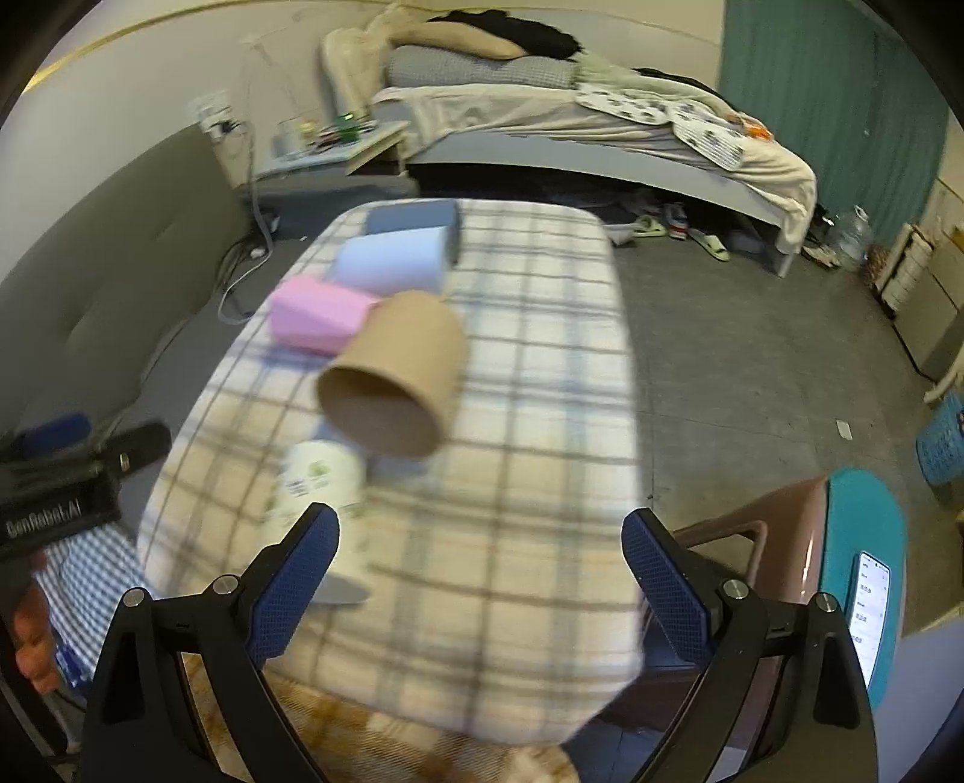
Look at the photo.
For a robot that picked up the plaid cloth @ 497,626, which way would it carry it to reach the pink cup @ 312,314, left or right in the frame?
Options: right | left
left

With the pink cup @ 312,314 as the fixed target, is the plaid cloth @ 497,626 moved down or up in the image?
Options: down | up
up

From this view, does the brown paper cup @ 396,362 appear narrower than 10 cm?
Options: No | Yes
Yes

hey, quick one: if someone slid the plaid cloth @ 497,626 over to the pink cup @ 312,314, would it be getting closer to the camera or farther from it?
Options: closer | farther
farther

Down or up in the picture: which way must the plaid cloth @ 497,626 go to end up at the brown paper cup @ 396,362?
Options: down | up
up

